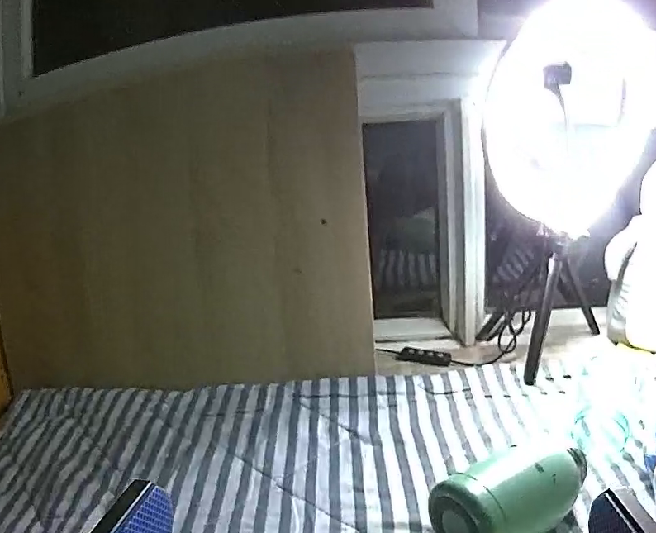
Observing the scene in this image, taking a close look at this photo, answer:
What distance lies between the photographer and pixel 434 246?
722 millimetres

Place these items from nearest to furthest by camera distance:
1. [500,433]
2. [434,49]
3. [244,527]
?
[244,527] → [500,433] → [434,49]

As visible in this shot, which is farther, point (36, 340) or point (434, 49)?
point (36, 340)

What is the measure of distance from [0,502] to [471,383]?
553 millimetres

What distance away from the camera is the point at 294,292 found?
0.61 m

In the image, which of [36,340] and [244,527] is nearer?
[244,527]

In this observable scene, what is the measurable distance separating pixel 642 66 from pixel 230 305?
576 mm

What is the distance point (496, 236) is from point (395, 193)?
0.15 meters

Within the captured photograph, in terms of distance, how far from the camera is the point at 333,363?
2.004ft

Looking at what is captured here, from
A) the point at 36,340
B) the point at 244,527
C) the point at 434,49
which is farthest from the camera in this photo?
the point at 36,340

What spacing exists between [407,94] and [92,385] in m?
0.57

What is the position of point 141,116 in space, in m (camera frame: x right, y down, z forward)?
(-0.241, -0.196, 0.606)

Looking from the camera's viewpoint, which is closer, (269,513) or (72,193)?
(269,513)

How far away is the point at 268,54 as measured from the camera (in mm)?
591

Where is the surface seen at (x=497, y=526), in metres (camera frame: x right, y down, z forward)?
(0.111, 0.171, 0.291)

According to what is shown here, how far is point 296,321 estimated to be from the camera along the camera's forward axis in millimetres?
611

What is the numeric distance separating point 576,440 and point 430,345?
29.8 cm

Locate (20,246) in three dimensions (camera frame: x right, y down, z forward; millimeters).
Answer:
(-447, -43, 642)

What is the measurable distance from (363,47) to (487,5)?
0.20 metres

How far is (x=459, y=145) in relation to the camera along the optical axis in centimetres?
63.3

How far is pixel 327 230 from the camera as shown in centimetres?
59.9

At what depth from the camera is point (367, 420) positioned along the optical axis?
525 mm

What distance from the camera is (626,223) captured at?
647mm
